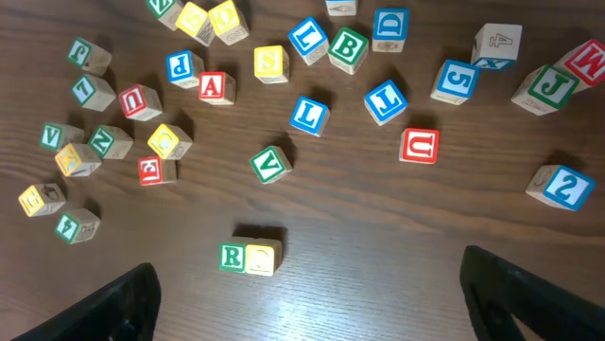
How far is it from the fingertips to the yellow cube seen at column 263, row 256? 9.0 in
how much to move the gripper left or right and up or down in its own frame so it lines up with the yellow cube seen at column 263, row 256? left 1.5 in / down 5.5 in
